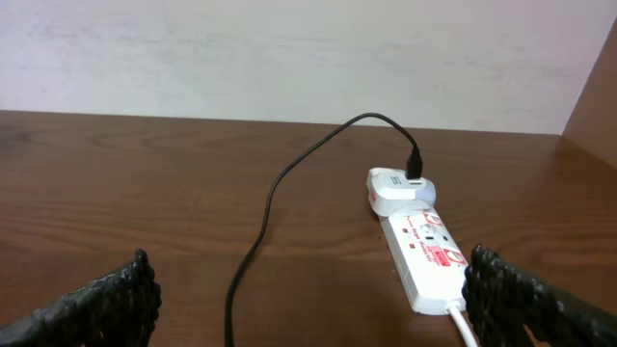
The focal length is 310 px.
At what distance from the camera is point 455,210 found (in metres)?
0.395

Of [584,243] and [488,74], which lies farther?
[488,74]

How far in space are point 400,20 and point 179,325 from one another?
1.765ft

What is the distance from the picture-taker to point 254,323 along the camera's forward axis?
253 millimetres

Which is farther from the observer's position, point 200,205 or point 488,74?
point 488,74

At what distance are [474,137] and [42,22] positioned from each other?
2.575 ft

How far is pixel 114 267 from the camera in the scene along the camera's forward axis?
0.294m

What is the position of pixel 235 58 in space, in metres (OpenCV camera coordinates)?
(-0.123, -0.200, 0.549)

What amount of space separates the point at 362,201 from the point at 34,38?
0.605 m

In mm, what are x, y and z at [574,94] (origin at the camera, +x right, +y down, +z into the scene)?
(518, -149, 598)

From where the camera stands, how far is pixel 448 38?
0.543m

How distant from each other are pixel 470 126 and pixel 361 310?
0.509 m

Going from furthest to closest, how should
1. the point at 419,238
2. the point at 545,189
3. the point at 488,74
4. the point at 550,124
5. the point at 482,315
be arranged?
the point at 550,124
the point at 488,74
the point at 545,189
the point at 419,238
the point at 482,315

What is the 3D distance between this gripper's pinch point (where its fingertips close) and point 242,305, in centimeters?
19.7

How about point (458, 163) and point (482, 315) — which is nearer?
point (482, 315)

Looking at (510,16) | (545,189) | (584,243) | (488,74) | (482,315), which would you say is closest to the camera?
(482,315)

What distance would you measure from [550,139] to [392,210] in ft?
1.572

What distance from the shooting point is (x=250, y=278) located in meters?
0.292

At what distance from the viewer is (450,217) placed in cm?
38.3

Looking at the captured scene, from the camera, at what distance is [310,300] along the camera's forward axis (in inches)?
10.81

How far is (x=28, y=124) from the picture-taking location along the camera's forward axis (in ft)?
1.796

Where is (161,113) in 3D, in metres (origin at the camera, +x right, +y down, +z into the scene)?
(-0.275, -0.112, 0.594)

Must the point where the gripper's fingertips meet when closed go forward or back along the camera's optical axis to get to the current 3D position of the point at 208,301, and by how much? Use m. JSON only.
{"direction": "forward", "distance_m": 0.174}

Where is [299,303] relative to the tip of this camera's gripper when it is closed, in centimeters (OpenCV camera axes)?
(-0.5, 7.9, 17.6)

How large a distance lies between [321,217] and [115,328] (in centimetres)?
30.1

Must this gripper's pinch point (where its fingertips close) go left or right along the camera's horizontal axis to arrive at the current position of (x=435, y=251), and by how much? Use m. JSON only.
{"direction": "right", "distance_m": 0.122}

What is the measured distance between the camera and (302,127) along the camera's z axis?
1.947 feet
